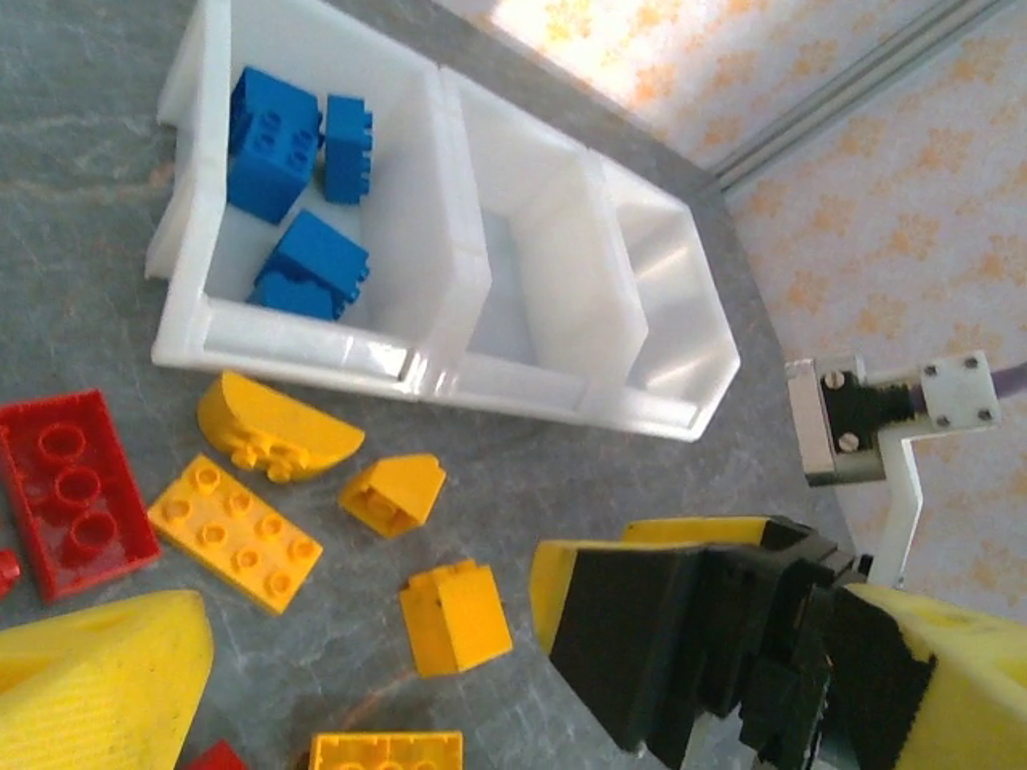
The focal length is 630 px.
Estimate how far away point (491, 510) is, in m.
0.346
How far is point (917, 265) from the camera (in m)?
0.676
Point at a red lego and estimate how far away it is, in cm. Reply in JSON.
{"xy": [81, 514], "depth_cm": 20.7}
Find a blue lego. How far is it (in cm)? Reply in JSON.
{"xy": [347, 127], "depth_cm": 32.1}
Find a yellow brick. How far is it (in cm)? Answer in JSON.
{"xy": [215, 520], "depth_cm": 24.3}
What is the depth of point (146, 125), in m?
0.303
